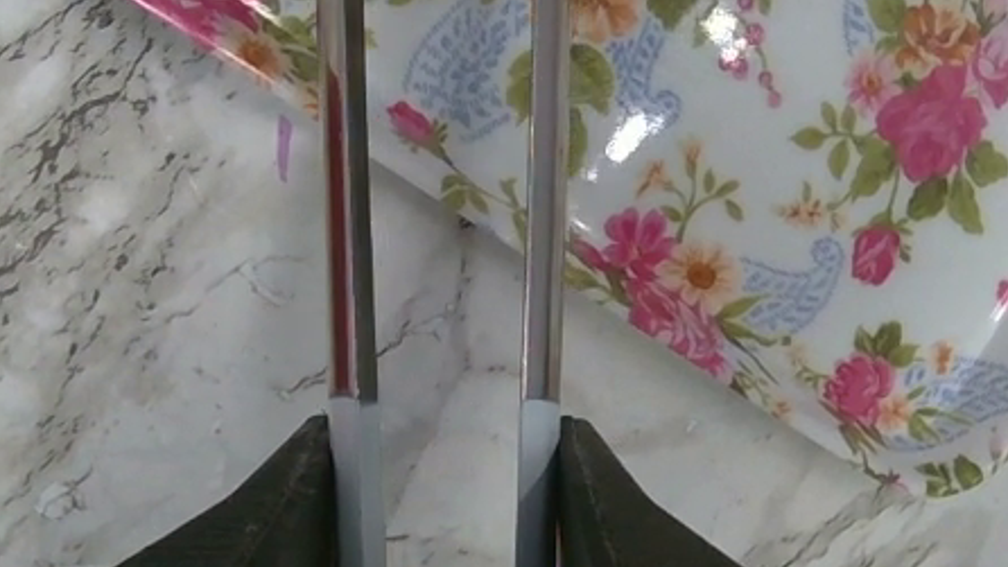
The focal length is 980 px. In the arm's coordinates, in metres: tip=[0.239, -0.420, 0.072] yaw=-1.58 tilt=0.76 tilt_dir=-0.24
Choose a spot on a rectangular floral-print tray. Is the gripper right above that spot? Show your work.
Rectangular floral-print tray: at (898, 145)
Going straight down, the gripper lands at: (402, 369)
Error right in the image ≈ 0.108 m
Error up in the image ≈ 0.047 m
Image right, in the arm's axes = (cos(yaw), sin(yaw)) = (cos(-1.58), sin(-1.58)) = (-0.009, -1.000)
Image up, in the arm's axes = (-sin(yaw), cos(yaw)) = (1.000, -0.009)
Move = error right × image right + error up × image up = 0.108 × (-0.009, -1.000) + 0.047 × (1.000, -0.009) = (0.046, -0.108) m
New position = tip + move = (0.239, -0.420) + (0.046, -0.108) = (0.285, -0.528) m
Length of the move = √(0.046² + (-0.108)²) = 0.117 m
Lined up (within 0.02 m)? 0.117 ≥ 0.02, so no
